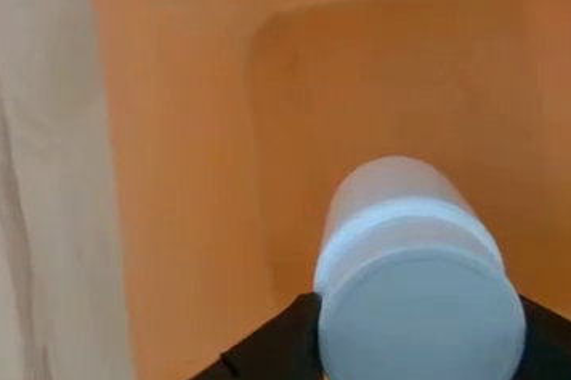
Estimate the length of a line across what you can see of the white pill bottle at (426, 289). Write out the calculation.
True span ~ 3.1 cm
Endpoints: (322, 301), (509, 281)
Apparent span = sqrt((509 - 322)**2 + (301 - 281)**2) = 188 px
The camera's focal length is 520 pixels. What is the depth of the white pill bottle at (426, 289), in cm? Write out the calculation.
Depth = focal length * true span / apparent span = 520 * 3.1 / 188 = 8.6 cm
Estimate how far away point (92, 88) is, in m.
0.18
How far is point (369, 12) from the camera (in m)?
0.17
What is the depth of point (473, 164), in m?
0.16
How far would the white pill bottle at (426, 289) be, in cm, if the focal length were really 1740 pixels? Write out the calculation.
Depth = focal length * true span / apparent span = 1740 * 3.1 / 188 = 28.7 cm
